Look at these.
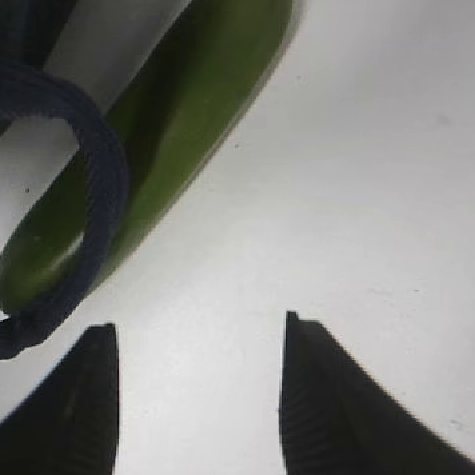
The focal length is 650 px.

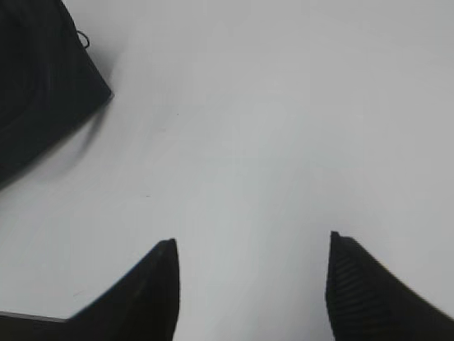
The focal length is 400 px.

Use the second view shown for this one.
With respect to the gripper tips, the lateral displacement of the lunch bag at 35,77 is 8 inches to the left.
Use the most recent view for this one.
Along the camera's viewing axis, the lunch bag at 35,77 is 16 inches out.
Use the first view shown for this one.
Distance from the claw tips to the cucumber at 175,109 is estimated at 5 inches.
